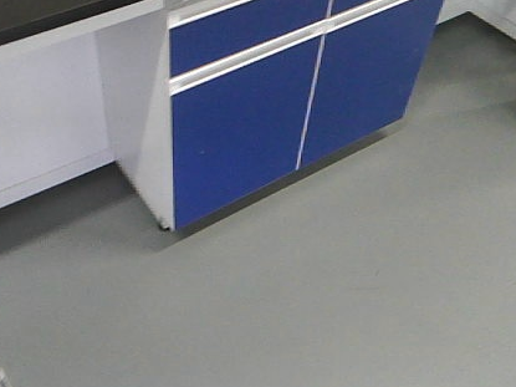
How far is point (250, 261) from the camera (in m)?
1.576
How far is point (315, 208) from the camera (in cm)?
168.0
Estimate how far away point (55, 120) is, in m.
1.539
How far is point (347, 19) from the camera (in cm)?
136.7
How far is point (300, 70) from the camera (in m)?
1.383
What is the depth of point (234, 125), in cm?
138.4
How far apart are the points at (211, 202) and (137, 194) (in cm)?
27.5
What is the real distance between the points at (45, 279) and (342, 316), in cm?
74.1
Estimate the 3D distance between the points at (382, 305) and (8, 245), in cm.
96.9
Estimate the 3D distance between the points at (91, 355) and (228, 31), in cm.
77.8
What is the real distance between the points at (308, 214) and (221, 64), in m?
0.587
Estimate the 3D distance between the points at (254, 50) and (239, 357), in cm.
67.8
